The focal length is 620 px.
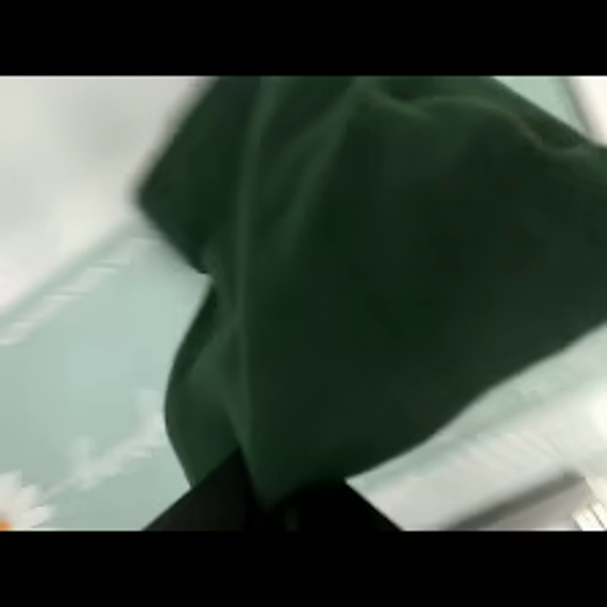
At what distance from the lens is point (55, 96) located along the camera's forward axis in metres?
0.429

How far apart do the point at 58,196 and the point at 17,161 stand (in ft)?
0.123

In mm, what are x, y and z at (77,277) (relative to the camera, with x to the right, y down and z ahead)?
(-138, -44, 461)

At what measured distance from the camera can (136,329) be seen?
1.523 ft

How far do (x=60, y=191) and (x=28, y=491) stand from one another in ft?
0.815

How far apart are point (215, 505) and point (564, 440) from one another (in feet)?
1.204

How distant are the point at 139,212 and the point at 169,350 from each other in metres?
0.103

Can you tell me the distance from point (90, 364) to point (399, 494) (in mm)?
254

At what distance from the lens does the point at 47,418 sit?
49.3 centimetres

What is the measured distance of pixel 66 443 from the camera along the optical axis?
49.6 centimetres

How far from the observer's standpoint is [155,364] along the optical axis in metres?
0.468

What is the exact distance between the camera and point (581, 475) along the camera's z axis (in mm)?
439

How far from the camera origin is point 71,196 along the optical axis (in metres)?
0.446

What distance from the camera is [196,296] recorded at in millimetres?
450

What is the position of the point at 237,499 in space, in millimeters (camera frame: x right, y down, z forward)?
(-6, 39, 149)

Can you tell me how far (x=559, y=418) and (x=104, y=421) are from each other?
0.334 metres

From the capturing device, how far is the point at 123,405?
1.573ft

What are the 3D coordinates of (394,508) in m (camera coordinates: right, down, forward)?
(0.099, 0.129, 0.469)
